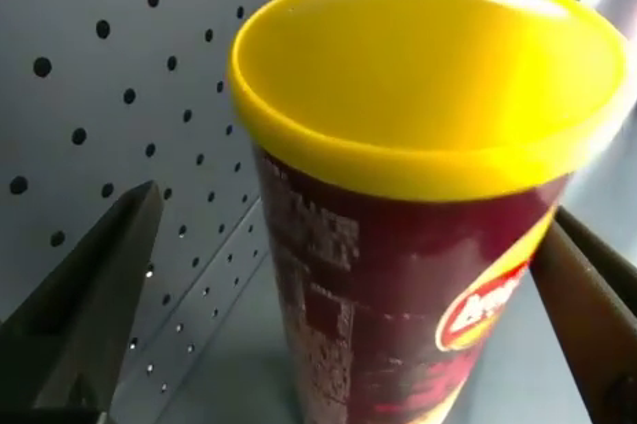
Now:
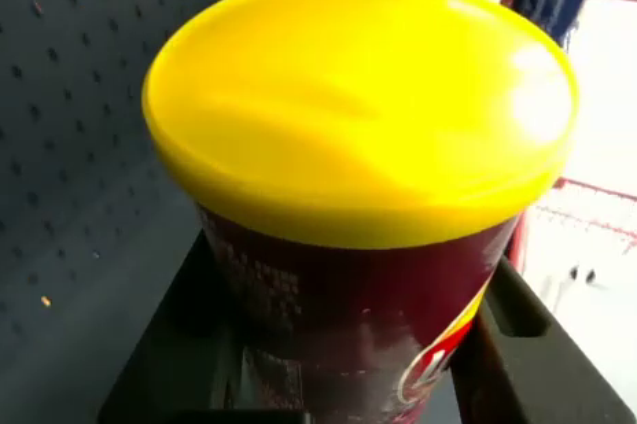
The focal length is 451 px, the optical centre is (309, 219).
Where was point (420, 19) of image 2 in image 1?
moved
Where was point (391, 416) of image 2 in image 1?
on the gripper
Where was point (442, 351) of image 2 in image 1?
on the gripper
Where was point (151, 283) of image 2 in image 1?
hidden
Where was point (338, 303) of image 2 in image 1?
on the gripper
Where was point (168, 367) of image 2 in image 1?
on the gripper
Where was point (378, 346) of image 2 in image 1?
on the gripper
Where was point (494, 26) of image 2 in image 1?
on the gripper
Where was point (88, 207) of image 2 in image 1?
[253, 203]
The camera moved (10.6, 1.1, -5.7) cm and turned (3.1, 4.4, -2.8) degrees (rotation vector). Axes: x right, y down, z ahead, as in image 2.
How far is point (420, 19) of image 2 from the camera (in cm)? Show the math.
Match in image 1: it moved, so can't triangulate
Depth by eye ≈ 7.3 cm
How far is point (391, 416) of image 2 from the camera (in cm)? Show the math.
Match in image 1: it moves with the camera, so can't triangulate
Depth by eye ≈ 9.2 cm
